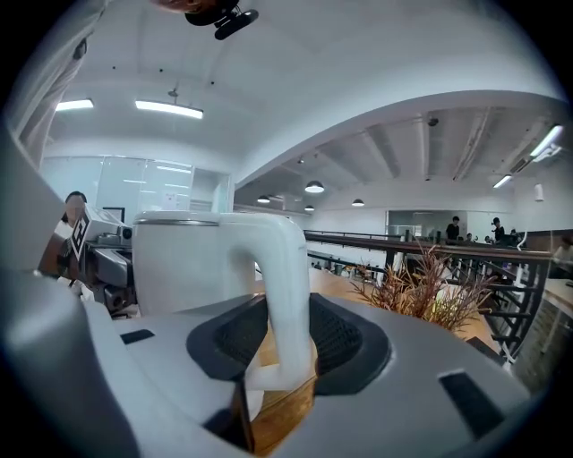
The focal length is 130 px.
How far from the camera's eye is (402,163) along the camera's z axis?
3835 mm

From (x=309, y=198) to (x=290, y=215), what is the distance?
145.8 cm

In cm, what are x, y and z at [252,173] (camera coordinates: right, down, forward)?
(-71.7, -115.1, 270.2)

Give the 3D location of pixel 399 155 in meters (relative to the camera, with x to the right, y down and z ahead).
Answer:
(3.813, -2.481, 3.463)

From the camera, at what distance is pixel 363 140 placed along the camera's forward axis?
3206mm

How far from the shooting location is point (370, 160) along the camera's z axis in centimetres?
412.9

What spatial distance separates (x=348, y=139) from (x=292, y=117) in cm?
241.7

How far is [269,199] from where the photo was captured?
6072mm

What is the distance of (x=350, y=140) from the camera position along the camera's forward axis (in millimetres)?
3324

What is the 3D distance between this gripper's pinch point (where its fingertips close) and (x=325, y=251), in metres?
8.37

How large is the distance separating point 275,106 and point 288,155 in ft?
4.48

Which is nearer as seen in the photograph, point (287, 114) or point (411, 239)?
point (287, 114)

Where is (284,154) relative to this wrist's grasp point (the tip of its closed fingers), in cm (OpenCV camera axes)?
(-3.3, -118.1, 180.2)

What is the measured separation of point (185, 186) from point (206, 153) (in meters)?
0.98

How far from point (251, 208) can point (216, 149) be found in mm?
3428

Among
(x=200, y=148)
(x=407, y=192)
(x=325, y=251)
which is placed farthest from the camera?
(x=325, y=251)

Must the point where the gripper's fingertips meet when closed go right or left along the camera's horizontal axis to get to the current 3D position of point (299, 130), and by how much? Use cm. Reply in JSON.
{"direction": "right", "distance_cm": 17.8}

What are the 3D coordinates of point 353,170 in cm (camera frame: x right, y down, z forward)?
(271.9, -238.5, 499.5)

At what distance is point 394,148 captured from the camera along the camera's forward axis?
3263mm

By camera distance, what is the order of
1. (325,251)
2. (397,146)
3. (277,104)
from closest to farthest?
(277,104) < (397,146) < (325,251)

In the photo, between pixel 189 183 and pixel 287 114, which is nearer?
pixel 287 114

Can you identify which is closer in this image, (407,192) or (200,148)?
(200,148)

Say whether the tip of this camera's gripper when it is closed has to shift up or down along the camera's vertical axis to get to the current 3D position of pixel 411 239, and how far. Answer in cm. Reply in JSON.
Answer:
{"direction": "down", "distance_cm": 42.8}

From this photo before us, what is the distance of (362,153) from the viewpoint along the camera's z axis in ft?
12.53

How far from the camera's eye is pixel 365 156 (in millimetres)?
3946

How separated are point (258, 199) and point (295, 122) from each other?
4.42 metres

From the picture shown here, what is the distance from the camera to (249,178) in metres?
2.98
